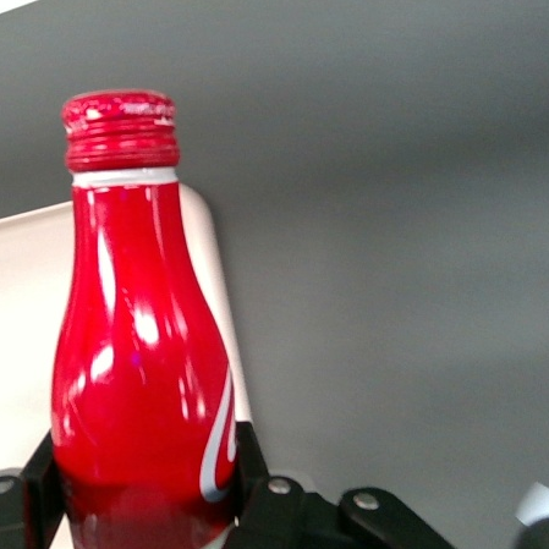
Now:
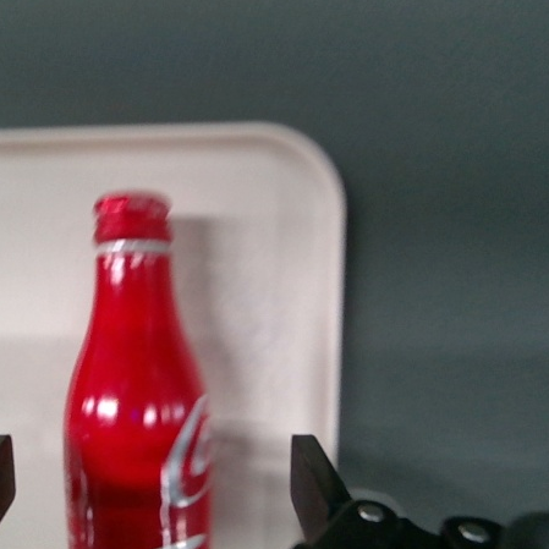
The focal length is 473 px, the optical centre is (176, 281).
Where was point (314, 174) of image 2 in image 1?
[186, 192]
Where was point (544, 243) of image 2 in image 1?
[319, 202]
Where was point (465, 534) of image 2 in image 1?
on the gripper
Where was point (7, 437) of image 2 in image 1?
on the gripper
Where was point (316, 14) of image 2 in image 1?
[165, 95]
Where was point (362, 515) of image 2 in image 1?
on the gripper
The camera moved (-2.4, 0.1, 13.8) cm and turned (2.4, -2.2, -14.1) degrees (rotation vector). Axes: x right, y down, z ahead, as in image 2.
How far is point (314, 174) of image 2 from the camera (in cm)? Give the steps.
Match in image 1: (186, 192)
Lens distortion: small
Corrected for the turn = (186, 192) rotated by (-2.4, 2.2, 14.1) degrees = (223, 219)
Shift in x = 223 − 314 = -91 px
Pixels from centre = 223 − 176 = 47 px
Depth = (focal length × move right − pixels from centre × move ahead) / shift = (473 × (-2.4) − 47 × 13.8) / (-91) = (-1135.2 − 648.6) / (-91) = -1783.8 / (-91) = 19.6 cm
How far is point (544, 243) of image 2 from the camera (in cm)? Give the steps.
Match in image 1: (319, 202)
Lens distortion: small
Corrected for the turn = (319, 202) rotated by (-2.4, 2.2, 14.1) degrees = (351, 261)
Shift in x = 351 − 544 = -193 px
Pixels from centre = 351 − 176 = 175 px
Depth = (focal length × move right − pixels from centre × move ahead) / shift = (473 × (-2.4) − 175 × 13.8) / (-193) = (-1135.2 − 2415) / (-193) = -3550.2 / (-193) = 18.4 cm
